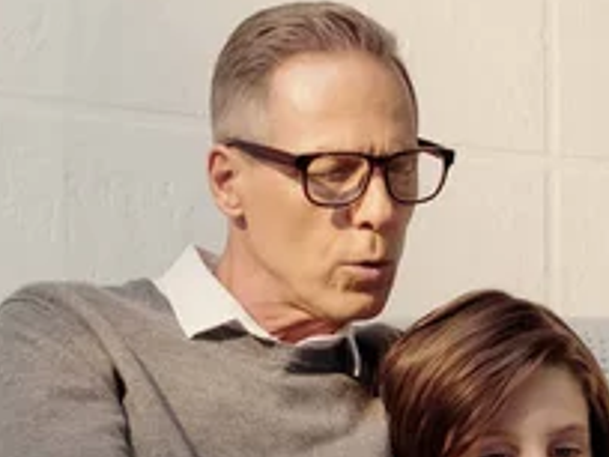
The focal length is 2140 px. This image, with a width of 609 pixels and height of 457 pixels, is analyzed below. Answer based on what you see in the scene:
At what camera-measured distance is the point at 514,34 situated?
8.89 ft

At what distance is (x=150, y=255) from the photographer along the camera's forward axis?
250 centimetres

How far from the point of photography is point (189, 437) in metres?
1.72

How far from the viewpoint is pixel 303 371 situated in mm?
1811

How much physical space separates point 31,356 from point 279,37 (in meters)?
0.36

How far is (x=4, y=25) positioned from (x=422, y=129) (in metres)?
0.54

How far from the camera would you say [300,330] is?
1856mm

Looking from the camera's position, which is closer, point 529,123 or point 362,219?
point 362,219

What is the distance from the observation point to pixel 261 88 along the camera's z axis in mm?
1836

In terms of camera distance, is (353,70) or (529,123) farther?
(529,123)

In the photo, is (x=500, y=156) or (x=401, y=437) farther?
(x=500, y=156)

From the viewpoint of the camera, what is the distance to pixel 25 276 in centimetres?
245

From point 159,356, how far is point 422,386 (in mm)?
219

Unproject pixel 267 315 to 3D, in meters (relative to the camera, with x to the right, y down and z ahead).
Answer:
(-0.03, 0.08, 1.86)

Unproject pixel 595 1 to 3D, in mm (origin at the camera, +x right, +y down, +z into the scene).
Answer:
(376, -293, 2764)

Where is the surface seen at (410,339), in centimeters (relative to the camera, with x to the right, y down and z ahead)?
(9, 9, 178)

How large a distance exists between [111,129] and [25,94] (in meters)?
0.11

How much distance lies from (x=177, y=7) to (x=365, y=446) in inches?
35.9

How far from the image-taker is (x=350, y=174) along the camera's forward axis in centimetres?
180

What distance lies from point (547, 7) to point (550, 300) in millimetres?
375

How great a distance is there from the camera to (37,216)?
246cm
